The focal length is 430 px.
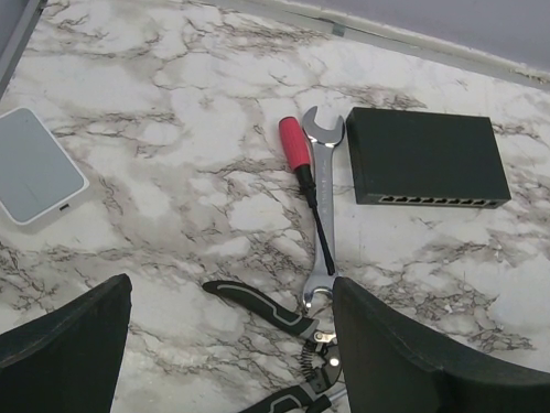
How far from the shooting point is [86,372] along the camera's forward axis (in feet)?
0.338

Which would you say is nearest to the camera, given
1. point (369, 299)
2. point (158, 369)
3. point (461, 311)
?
point (369, 299)

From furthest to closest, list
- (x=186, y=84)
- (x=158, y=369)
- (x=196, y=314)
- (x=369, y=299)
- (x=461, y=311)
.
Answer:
(x=186, y=84) > (x=461, y=311) > (x=196, y=314) > (x=158, y=369) > (x=369, y=299)

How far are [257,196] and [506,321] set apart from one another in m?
0.267

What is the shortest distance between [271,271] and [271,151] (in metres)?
0.126

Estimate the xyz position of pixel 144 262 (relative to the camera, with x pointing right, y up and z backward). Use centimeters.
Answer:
(-11.3, -4.9, -36.7)

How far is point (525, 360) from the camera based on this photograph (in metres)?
0.406

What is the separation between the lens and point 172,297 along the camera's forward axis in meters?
0.360

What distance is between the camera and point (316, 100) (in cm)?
48.1

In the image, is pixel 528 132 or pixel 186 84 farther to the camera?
pixel 528 132

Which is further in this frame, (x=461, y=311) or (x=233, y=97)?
(x=233, y=97)

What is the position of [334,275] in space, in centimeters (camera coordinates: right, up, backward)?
(5.4, -6.4, -39.4)

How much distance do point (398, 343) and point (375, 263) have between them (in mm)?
334

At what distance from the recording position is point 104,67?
441mm

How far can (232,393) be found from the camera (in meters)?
0.338

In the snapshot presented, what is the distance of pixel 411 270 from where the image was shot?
419 mm

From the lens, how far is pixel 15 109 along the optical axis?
0.382m

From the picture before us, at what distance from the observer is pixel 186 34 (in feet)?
1.580

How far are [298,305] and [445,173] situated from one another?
0.668ft

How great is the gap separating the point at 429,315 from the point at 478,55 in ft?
1.149

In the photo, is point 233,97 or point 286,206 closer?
point 286,206

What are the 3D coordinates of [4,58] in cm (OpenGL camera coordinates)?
(-27.6, 15.1, -43.1)

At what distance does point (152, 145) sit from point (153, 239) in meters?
0.096
